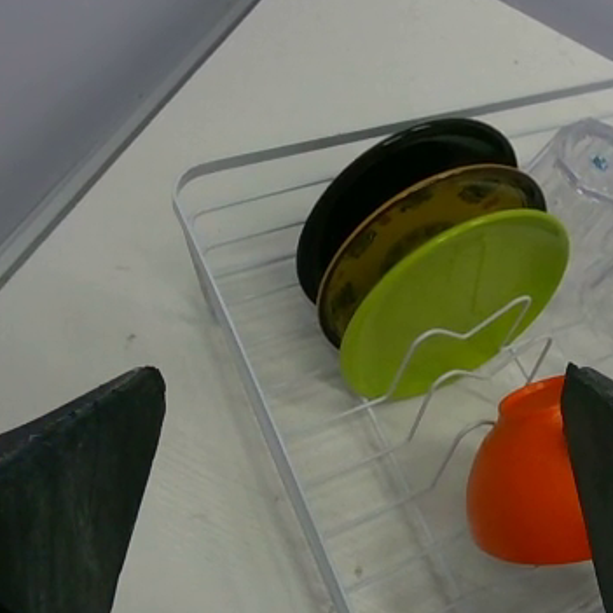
If you ran np.flipud on the photo, which side would the lime-green plate seen at (493, 259) appear on, left or right? Right
If an object sitting exactly at the photo's centre swapped places with the orange bowl seen at (524, 503), which way would that object move, right or left? Right
Pulling the orange bowl seen at (524, 503) toward the side edge of the photo it's closest to: right or left? Right
